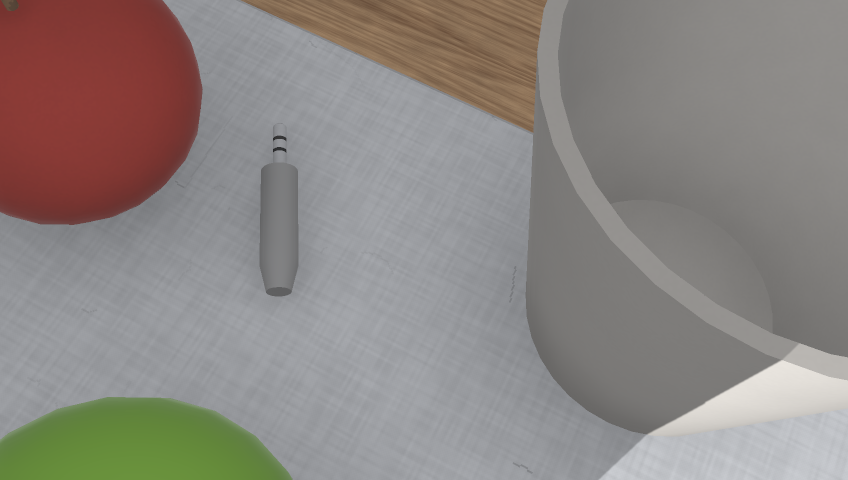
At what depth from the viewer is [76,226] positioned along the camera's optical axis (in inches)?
8.10

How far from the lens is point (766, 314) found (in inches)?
7.89

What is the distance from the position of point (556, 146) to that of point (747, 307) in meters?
0.112

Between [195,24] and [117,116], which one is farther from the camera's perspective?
[195,24]

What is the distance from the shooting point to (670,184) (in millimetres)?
206

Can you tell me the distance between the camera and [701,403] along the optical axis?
138mm

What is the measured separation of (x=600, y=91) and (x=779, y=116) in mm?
43

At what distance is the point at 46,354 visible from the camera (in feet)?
0.629

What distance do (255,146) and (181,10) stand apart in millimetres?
52

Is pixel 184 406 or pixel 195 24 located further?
pixel 195 24

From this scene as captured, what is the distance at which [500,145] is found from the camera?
22.2 centimetres

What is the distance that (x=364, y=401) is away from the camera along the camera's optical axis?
191mm

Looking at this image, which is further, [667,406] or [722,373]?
[667,406]

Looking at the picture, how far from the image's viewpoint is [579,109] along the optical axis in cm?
16.4

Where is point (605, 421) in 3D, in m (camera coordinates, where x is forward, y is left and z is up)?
(0.191, -0.043, -0.043)

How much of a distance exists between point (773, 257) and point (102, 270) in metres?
0.165

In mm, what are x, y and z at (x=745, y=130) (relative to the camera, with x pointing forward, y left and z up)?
(185, -73, 25)
